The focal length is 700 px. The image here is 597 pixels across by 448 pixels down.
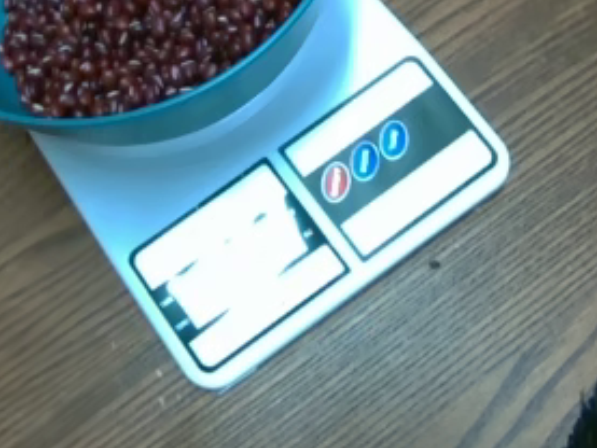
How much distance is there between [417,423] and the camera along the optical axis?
0.27 metres

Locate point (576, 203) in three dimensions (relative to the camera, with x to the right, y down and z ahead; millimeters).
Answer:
(110, -9, 285)

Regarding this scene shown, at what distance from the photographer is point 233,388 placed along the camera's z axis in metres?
0.28

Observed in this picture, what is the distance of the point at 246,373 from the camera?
266 mm

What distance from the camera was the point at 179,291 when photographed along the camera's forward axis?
0.884ft

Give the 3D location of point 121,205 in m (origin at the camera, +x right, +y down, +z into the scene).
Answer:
(-0.072, -0.008, 0.278)

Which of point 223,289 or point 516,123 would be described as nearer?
point 223,289

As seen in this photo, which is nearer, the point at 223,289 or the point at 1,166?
the point at 223,289

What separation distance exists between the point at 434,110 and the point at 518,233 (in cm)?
5.9

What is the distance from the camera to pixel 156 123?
21.2 centimetres

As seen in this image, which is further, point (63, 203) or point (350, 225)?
point (63, 203)

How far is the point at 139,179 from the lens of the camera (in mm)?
280

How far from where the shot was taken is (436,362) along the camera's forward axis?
273mm

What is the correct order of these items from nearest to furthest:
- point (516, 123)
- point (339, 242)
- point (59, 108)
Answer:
point (59, 108)
point (339, 242)
point (516, 123)

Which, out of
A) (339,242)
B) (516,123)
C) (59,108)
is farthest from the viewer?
(516,123)

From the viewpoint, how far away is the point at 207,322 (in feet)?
0.88

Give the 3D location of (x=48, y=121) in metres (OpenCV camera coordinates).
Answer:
(-0.073, -0.030, 0.199)

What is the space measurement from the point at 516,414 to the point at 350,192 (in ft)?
0.33

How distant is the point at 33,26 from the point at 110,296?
0.11m

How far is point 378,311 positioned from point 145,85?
12.5 cm

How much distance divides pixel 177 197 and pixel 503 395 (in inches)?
5.68

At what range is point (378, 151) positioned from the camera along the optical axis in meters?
0.28

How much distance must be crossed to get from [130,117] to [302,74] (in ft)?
0.35
